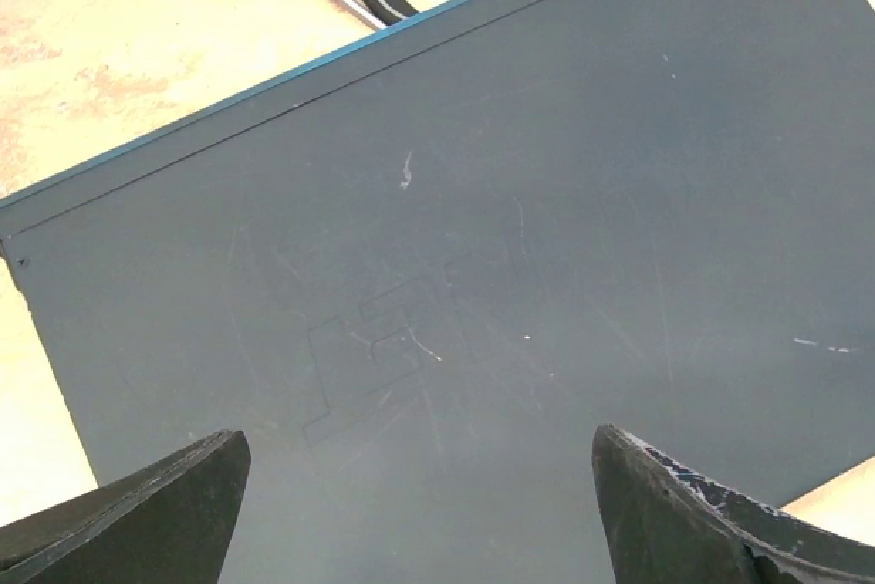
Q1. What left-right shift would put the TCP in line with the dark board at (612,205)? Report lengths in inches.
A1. Right by 3.3 inches

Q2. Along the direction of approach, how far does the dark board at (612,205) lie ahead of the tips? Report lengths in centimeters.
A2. 16.1 centimeters

